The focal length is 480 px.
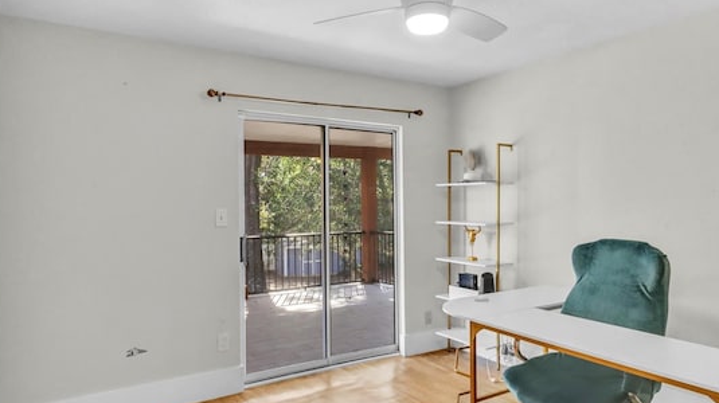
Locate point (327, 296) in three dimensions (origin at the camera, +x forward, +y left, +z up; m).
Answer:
(4.02, 0.27, -0.80)

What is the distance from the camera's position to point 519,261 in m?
3.82

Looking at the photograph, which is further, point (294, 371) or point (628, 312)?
point (294, 371)

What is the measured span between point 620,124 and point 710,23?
725 mm

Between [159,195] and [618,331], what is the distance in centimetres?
281

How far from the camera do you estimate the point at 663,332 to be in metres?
2.17

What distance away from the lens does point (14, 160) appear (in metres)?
2.79

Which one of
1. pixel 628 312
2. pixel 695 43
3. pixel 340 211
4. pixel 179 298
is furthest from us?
pixel 340 211

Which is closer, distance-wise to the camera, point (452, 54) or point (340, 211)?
point (452, 54)

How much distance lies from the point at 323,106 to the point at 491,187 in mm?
1584

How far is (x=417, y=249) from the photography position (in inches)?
171

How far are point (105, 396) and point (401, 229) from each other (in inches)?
100

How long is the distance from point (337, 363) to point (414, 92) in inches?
97.6

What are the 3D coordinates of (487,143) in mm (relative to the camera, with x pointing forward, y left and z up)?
(4148, -1120, 512)

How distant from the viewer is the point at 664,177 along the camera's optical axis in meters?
2.90

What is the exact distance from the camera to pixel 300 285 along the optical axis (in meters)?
3.98

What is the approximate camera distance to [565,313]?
261cm

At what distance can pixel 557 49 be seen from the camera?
3356 mm

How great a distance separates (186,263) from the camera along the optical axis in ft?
10.8

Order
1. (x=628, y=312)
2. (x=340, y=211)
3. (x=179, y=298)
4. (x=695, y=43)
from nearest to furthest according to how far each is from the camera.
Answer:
(x=628, y=312), (x=695, y=43), (x=179, y=298), (x=340, y=211)

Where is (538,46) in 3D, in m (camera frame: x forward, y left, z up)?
(3.30, -1.25, 1.08)

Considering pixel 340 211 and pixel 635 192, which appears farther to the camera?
pixel 340 211

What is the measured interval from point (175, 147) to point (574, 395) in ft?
9.16
